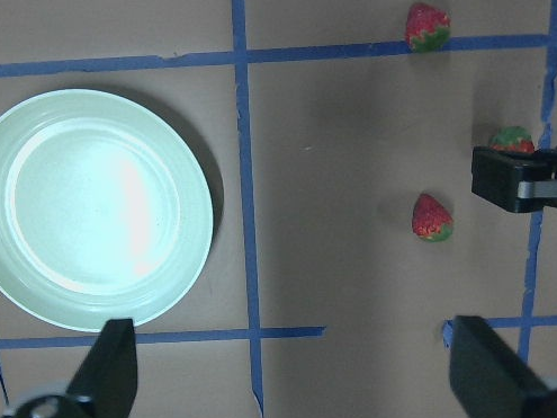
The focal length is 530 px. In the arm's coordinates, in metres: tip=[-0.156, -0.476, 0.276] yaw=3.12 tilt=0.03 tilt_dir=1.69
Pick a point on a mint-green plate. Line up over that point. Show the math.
Mint-green plate: pixel (88, 209)
Spot straight below the gripper: (274, 172)
Offset right in the image ≈ -0.153 m
Offset up in the image ≈ -0.027 m
Image right, in the arm's axes = (cos(yaw), sin(yaw)) = (cos(3.12), sin(3.12)) = (-1.000, 0.022)
Image up, in the arm's axes = (-sin(yaw), cos(yaw)) = (-0.022, -1.000)
Move = offset right × image right + offset up × image up = -0.153 × (-1.000, 0.022) + (-0.027) × (-0.022, -1.000) = (0.154, 0.024) m
Goal = tip + move = (-0.156, -0.476) + (0.154, 0.024) = (-0.002, -0.452) m
Distance to move = √(0.154² + 0.024²) = 0.156 m
Lined up before the move (within 0.02 m)? 0.156 ≥ 0.02, so no
